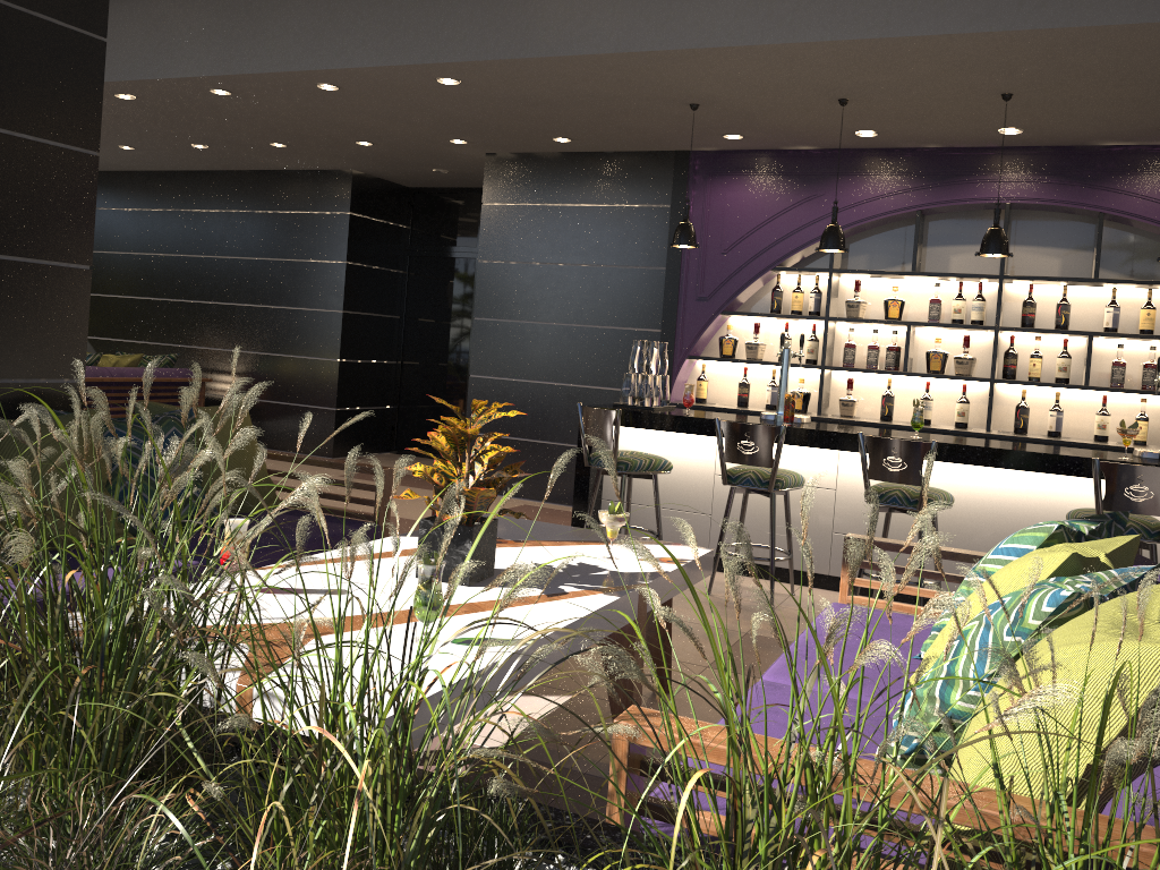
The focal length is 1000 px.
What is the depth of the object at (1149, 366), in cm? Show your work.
Endpoints: (1151, 345), (1148, 391)
Actual span ≈ 28.9 cm
Apparent span = √((1151 - 1148)² + (391 - 345)²) = 46 px
Depth = focal length · actual span / apparent span = 1000 · 28.9 / 46 = 628.3 cm
